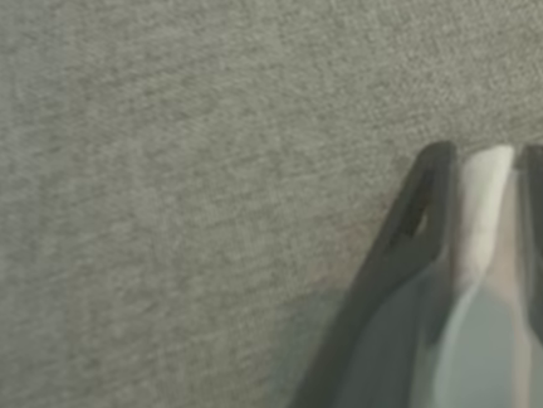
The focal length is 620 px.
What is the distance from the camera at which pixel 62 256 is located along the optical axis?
0.107 metres

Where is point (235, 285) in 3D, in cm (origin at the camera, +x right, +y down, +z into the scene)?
(-0.5, 1.2, 9.8)

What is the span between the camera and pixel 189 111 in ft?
0.357

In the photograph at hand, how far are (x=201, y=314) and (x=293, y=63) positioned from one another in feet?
0.139

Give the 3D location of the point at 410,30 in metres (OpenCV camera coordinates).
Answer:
(0.023, -0.030, 0.103)

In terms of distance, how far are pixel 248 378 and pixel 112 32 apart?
64 millimetres

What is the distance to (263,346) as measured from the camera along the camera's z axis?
0.095m

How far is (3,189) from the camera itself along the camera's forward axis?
0.370 feet

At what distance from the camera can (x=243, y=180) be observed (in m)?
0.103

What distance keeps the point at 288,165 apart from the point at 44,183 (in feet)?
0.126

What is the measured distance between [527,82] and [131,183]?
6.6cm

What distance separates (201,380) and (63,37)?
0.064 m

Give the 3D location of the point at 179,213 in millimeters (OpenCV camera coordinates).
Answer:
(-13, 1, 104)

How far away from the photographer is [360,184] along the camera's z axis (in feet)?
0.320

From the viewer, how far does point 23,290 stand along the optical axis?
10.7 centimetres

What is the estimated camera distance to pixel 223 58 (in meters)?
0.110

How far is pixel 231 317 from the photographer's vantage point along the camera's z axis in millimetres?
97
